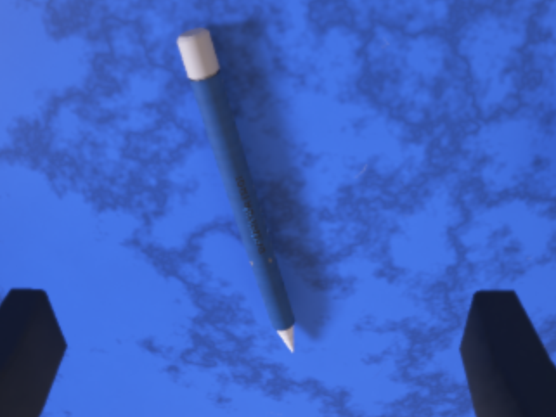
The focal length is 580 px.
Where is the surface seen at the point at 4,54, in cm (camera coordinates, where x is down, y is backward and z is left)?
(-5.0, -16.6, 8.7)

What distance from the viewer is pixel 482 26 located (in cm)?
15.3

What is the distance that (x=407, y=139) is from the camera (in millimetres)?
176

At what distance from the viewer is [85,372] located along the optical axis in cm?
25.5

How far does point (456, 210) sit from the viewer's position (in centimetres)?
19.0

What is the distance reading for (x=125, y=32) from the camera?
161 mm

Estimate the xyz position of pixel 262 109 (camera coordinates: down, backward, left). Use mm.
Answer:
(-30, -174, 5)

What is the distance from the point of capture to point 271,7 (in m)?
0.155

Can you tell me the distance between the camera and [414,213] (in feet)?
0.631

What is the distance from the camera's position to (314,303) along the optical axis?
21.9 centimetres
